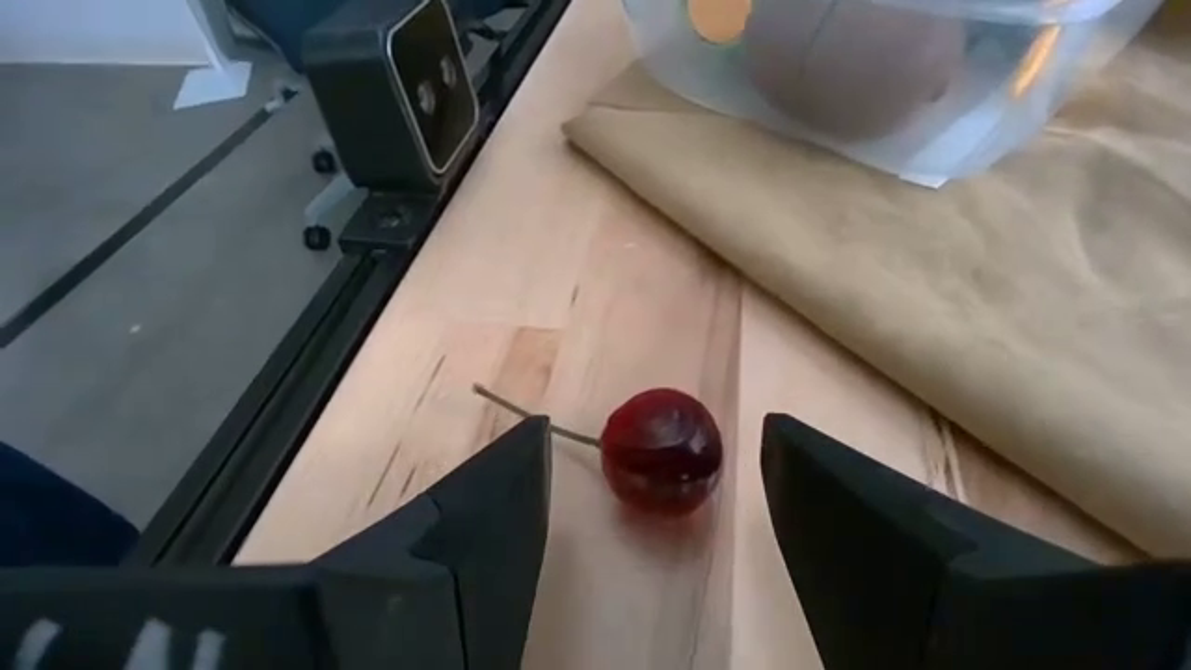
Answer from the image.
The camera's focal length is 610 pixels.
Q: distance camera the red round fruit near x=659, y=438
No need to be exact. Say it as you would aloud.
A: four inches
Q: The red round fruit near x=659, y=438 less wide than 1.4 inches? (Y/N)
A: Y
